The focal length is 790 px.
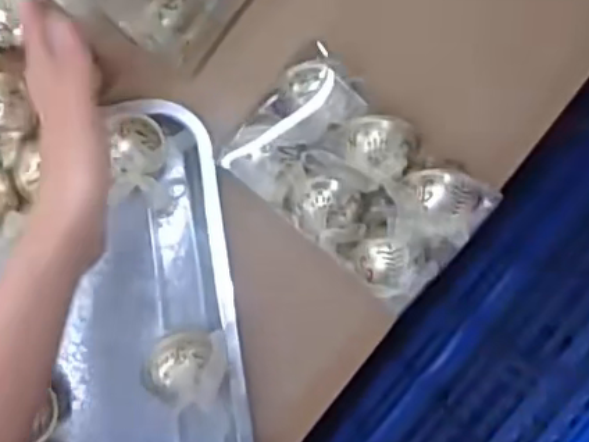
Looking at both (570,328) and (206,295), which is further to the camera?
(570,328)

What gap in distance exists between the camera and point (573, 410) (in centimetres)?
66.6

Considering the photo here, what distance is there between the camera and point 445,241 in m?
0.554

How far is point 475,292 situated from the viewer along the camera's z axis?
1.073 metres

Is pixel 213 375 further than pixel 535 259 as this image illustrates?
No

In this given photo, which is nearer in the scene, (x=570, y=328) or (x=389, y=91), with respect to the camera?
(x=389, y=91)

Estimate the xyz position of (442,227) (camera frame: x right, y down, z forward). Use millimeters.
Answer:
(98, 3, 553)

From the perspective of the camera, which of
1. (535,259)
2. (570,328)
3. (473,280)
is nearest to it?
(570,328)

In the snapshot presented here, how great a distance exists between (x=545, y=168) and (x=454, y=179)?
24.52 inches

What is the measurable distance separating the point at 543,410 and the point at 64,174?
1.586 ft

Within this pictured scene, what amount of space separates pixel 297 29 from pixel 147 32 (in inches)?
6.97

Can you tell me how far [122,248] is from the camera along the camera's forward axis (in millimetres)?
600

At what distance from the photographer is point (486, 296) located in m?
1.032

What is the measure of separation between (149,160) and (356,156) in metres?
0.146

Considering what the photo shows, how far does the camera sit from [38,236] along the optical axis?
1.294 feet

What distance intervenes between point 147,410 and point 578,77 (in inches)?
15.92

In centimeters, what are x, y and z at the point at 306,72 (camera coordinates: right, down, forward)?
(0.8, -10.4, 55.5)

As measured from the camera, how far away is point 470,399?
862 mm

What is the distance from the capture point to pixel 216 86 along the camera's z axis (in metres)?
0.632

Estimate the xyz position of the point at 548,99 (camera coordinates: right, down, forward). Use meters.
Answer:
(0.186, -0.091, 0.608)

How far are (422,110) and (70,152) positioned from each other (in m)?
0.328

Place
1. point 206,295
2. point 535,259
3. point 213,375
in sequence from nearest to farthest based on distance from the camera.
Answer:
point 213,375 → point 206,295 → point 535,259

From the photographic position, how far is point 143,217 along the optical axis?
0.592 m
